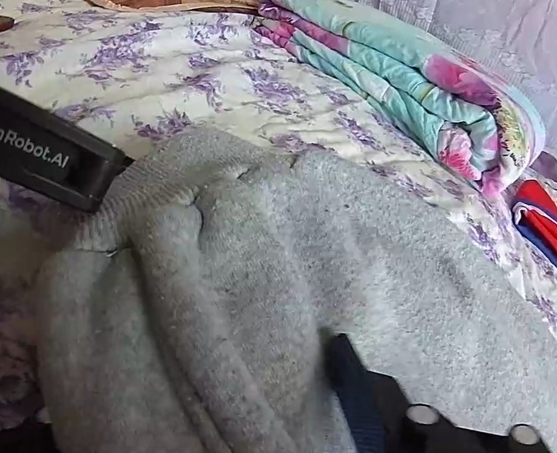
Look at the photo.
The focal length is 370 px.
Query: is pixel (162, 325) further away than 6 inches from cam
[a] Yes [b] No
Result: [b]
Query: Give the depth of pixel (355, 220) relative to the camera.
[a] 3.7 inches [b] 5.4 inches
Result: [b]
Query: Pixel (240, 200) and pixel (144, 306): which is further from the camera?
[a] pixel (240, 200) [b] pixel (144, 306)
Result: [a]
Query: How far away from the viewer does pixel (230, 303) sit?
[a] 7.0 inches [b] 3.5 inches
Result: [b]
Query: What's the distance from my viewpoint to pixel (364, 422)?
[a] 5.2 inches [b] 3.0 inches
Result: [b]
